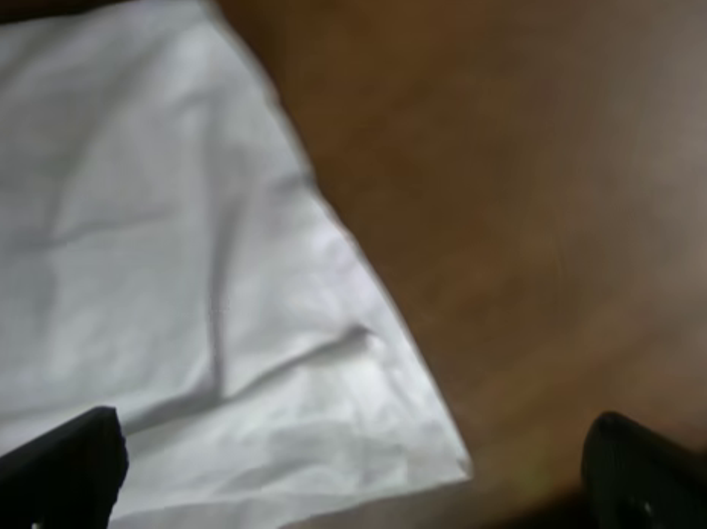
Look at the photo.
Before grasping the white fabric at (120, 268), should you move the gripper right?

no

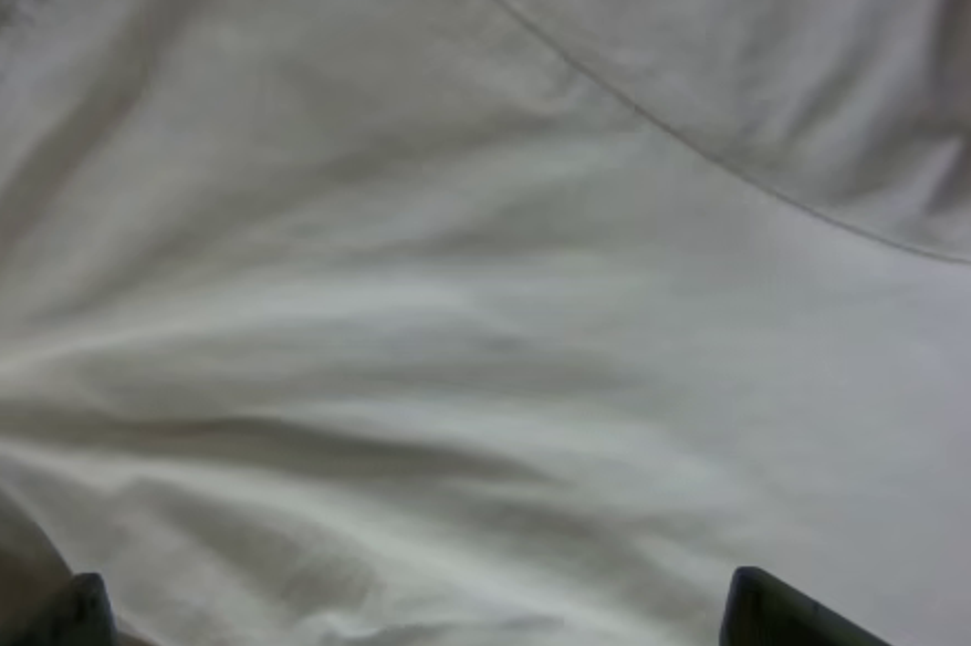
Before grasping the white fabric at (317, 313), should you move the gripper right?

no

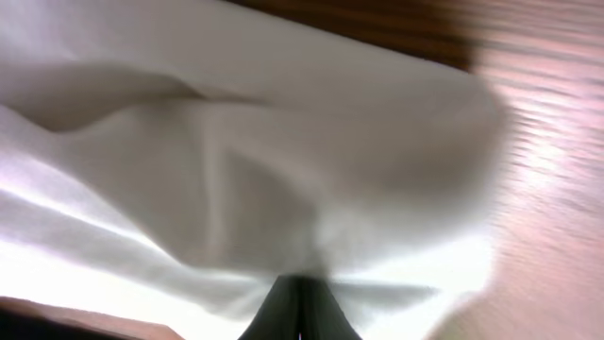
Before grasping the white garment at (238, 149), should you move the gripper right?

no

